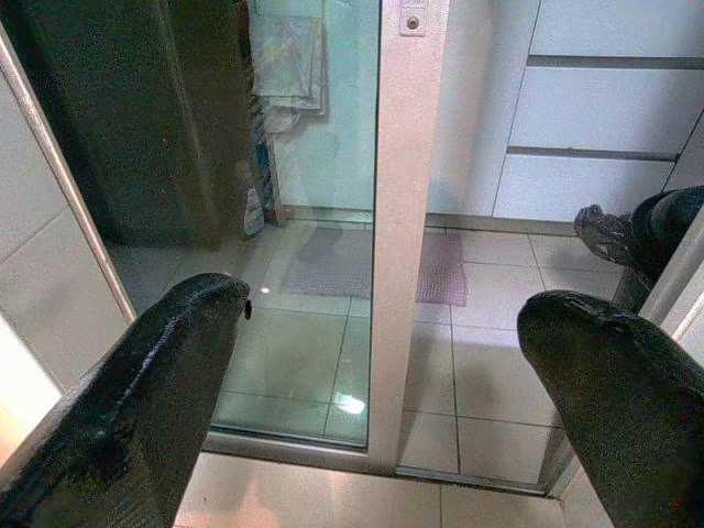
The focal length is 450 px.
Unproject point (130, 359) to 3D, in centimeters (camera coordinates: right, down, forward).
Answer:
(-3.3, 1.5, 6.5)

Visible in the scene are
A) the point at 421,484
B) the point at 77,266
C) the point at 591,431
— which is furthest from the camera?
the point at 421,484

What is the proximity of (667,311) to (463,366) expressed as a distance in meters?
0.583

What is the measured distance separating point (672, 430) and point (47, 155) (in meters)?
0.556

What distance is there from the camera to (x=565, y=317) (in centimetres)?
8.7

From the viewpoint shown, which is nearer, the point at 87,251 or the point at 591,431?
the point at 591,431

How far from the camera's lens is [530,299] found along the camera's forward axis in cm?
10.3

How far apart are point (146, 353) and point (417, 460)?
3.000 ft

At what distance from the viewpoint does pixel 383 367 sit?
0.682 metres

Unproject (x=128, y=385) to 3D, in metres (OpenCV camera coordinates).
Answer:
(-0.031, 0.017, 0.060)

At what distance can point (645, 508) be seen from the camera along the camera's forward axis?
7.0 cm

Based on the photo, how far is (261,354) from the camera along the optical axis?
78.3cm

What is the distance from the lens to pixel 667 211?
77.8 centimetres

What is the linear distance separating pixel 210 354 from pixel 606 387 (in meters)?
0.070

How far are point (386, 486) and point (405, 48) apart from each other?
74.7cm

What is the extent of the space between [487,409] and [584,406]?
951mm

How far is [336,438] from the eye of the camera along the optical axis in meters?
0.854

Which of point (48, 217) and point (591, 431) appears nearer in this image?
point (591, 431)

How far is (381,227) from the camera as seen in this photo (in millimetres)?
504

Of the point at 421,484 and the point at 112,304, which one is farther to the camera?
the point at 421,484

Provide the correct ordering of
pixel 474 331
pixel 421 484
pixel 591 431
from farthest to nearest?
pixel 474 331 → pixel 421 484 → pixel 591 431

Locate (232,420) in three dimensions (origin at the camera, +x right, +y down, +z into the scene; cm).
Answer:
(-24.0, 32.1, 88.3)

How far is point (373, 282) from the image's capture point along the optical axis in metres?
0.566
